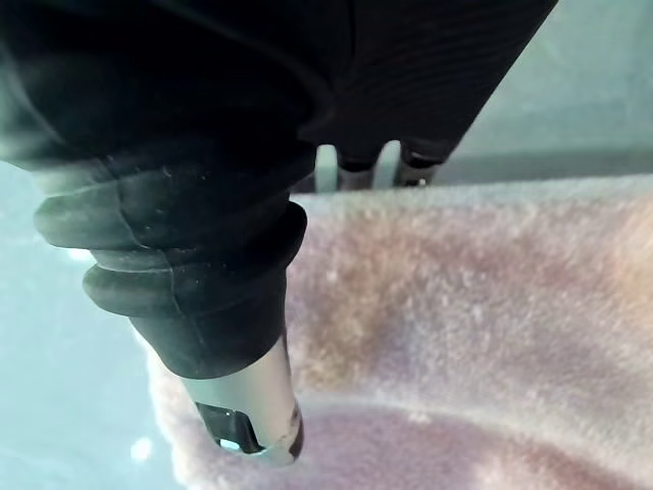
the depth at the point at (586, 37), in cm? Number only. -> 16.8
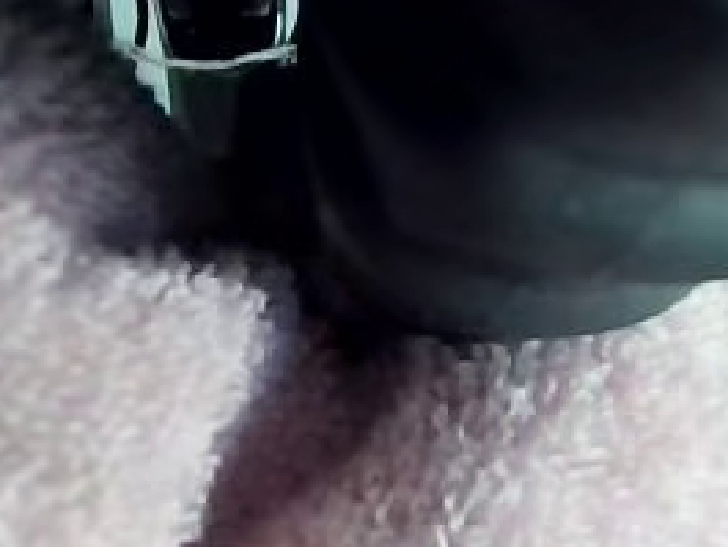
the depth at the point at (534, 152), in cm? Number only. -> 7.8
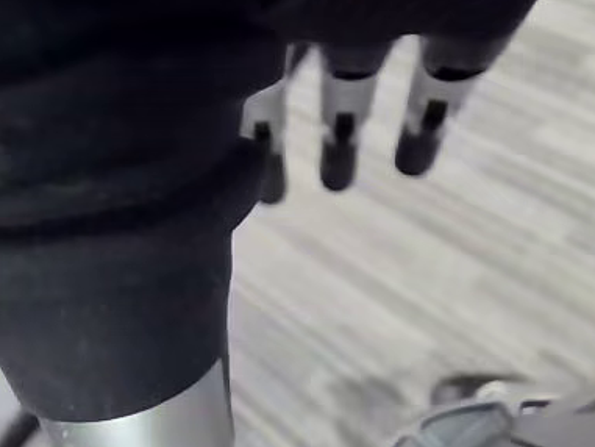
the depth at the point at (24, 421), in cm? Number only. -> 69.5
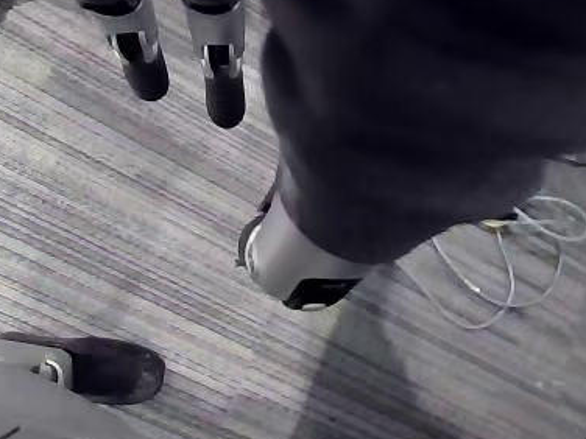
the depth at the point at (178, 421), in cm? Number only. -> 61.4
